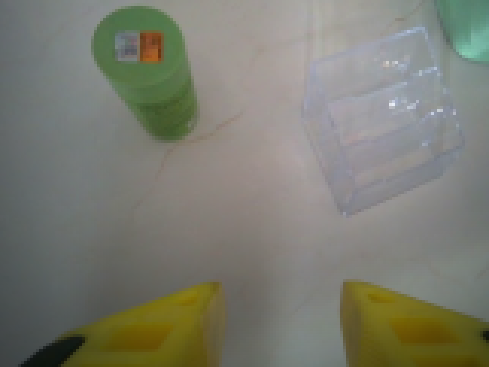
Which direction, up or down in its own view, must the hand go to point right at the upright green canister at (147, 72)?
It has to go up to point at the upright green canister at (147, 72).
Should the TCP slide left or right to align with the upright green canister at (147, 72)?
left
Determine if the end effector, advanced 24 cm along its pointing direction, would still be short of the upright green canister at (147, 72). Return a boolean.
false
